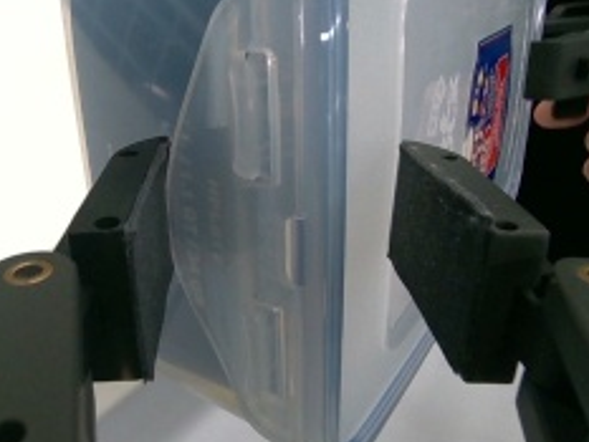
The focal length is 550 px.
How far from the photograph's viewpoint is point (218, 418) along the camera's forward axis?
1.244 feet

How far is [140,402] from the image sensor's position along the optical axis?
0.357 meters

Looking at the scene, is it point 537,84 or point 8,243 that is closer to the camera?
point 537,84

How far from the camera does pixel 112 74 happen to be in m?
0.136

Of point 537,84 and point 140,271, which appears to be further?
point 537,84

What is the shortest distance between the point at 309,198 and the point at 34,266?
54 millimetres

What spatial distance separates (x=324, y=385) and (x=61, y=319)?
0.078 metres

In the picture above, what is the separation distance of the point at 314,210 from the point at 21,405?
0.223 ft

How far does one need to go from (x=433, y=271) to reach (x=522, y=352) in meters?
0.020

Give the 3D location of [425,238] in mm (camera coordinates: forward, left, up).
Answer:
(101, -23, -3)

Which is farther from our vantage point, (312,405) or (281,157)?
(312,405)

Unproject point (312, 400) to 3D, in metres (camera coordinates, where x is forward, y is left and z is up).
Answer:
(0.131, -0.004, -0.042)

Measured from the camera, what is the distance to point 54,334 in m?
0.062

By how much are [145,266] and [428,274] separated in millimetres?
50

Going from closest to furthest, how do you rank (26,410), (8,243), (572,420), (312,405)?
(26,410) → (572,420) → (312,405) → (8,243)

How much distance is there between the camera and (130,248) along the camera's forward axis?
77mm

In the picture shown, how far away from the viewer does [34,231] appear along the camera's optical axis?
38.8 cm

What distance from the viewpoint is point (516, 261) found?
8.2cm

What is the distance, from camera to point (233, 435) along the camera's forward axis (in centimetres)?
37.7

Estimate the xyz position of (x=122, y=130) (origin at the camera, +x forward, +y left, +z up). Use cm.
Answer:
(14.3, 4.6, 2.4)

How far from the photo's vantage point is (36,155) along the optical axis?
442mm

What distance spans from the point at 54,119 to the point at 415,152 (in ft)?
1.495

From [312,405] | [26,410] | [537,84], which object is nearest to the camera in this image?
[26,410]
